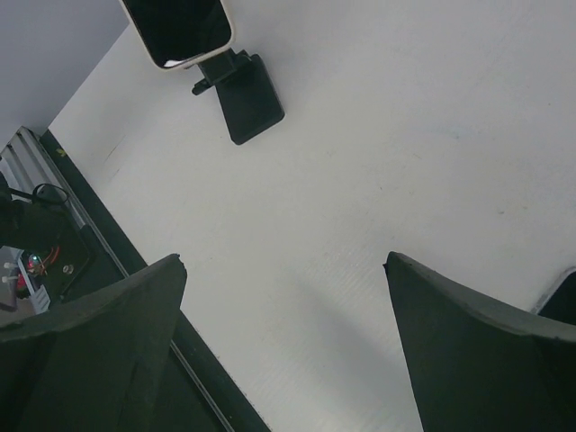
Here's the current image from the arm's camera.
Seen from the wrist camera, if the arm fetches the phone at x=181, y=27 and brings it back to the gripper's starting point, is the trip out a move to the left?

yes

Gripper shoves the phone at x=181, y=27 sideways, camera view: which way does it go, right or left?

left

